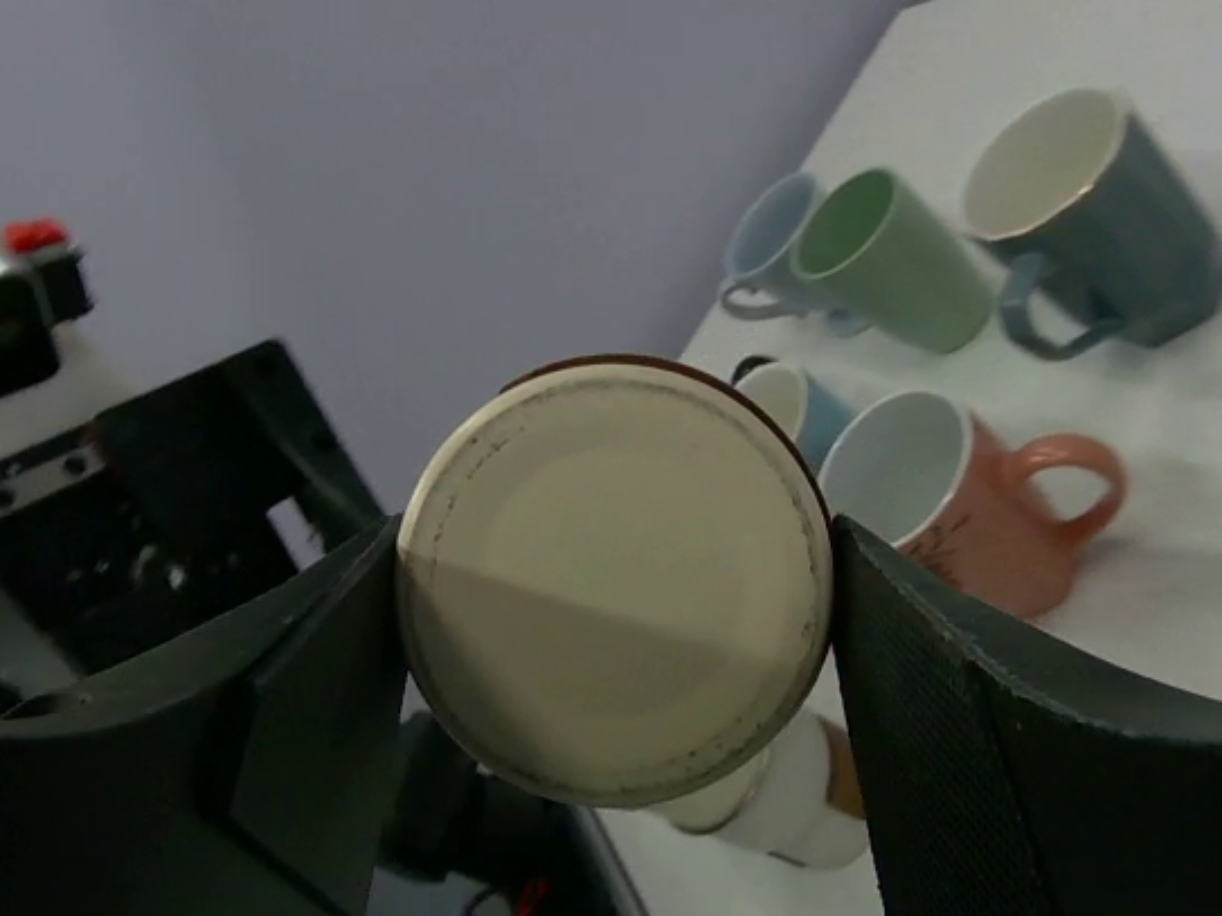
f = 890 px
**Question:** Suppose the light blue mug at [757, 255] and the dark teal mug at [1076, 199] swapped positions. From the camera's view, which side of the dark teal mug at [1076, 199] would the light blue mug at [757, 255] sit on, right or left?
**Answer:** Right

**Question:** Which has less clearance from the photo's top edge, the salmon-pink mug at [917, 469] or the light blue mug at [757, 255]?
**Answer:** The light blue mug

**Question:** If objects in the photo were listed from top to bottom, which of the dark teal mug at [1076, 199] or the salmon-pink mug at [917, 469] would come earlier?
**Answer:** The dark teal mug

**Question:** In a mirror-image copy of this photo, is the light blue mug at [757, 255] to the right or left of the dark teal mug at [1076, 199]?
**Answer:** Right

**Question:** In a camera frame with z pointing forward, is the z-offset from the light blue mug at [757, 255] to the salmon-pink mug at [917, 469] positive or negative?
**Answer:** Negative

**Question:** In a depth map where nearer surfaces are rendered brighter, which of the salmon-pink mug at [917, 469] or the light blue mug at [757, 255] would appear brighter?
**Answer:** The salmon-pink mug

